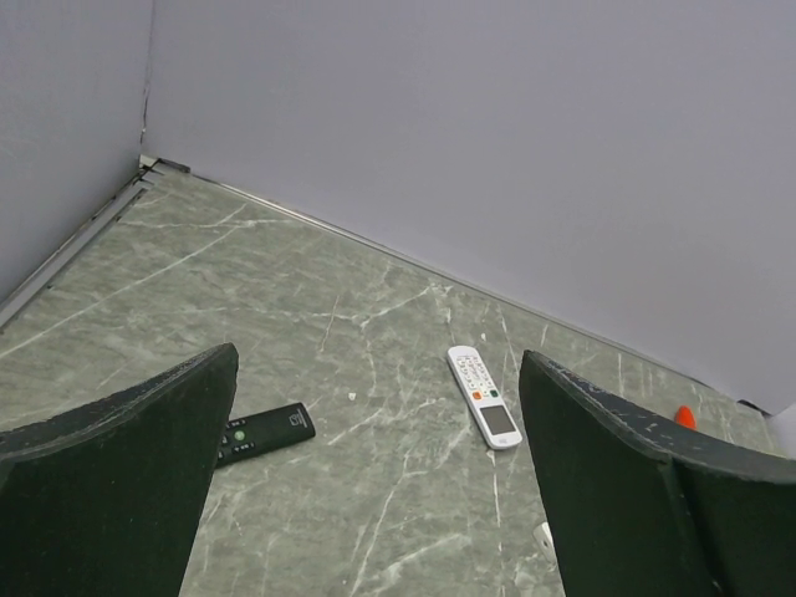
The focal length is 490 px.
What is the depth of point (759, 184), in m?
0.648
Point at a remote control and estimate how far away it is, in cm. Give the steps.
Location: (258, 434)
Edges: (255, 414), (267, 452)
Apparent size = sqrt((267 - 255)**2 + (452 - 414)**2) = 40 px
True size ~ 3.7 cm
Distance from the camera = focal length * true size / apparent size = 490 * 3.7 / 40 = 45.3 cm
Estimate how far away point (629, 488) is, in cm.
7.9
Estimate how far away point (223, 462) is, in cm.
42.5
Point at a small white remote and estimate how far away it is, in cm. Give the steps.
Location: (481, 394)
Edges: (456, 346), (508, 447)
Apparent size = sqrt((508 - 456)**2 + (447 - 346)**2) = 114 px
True size ~ 14.3 cm
Distance from the camera = focal length * true size / apparent size = 490 * 14.3 / 114 = 61.5 cm
